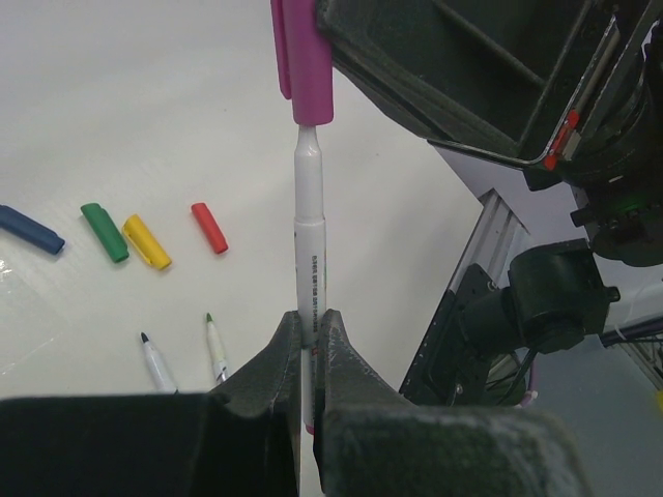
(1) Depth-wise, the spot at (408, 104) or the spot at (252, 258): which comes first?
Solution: the spot at (408, 104)
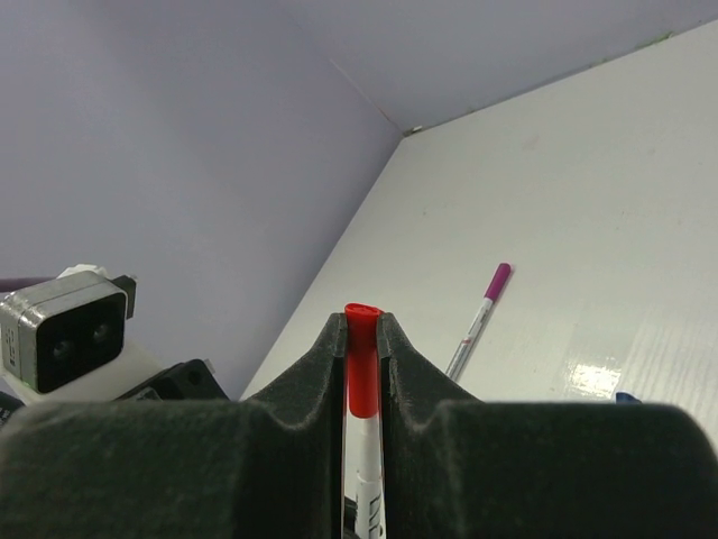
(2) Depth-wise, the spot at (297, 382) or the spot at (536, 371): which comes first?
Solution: the spot at (297, 382)
